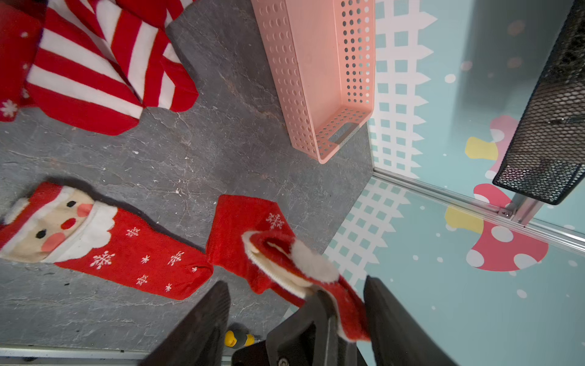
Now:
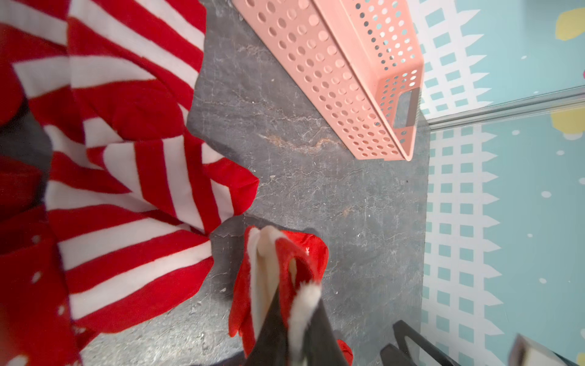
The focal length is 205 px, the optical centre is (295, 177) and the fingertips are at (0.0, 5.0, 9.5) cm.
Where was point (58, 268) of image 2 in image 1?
[35, 42]
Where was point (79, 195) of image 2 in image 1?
[71, 15]
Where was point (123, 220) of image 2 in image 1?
[91, 49]
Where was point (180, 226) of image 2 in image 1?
[126, 84]
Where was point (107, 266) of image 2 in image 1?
[64, 66]
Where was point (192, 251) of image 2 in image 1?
[126, 104]
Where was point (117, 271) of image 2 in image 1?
[69, 76]
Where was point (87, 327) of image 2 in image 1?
[31, 94]
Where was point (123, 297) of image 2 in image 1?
[64, 94]
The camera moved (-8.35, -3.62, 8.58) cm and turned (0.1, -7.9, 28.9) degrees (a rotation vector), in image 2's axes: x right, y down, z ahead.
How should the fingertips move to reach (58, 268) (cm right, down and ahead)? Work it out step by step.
In image 1: (35, 42)
Lens distortion: small, but non-square pixels can throw off triangulation
Depth by eye ≈ 10.1 cm
Right of the camera ≈ -11.7 cm
Down from the camera ≈ 4.2 cm
From the fingertips = (right, down, depth) − fingertips = (-11.7, 4.2, 10.1) − (0.0, 5.0, 9.5) = (-11.7, -0.8, 0.6) cm
Is that point where the fingertips would close? no
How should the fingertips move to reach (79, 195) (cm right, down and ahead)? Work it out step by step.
In image 1: (71, 15)
Lens distortion: small, but non-square pixels can throw off triangulation
Depth by eye ≈ 11.4 cm
Right of the camera = (x − centre x) × depth / focal length = (79 − 295) × 11.4 / 205 = -12.0 cm
Down from the camera = (y − centre y) × depth / focal length = (195 − 177) × 11.4 / 205 = 1.0 cm
From the fingertips = (right, down, depth) − fingertips = (-12.0, 1.0, 11.4) − (0.0, 5.0, 9.5) = (-12.0, -4.0, 1.9) cm
Is that point where the fingertips would close? no
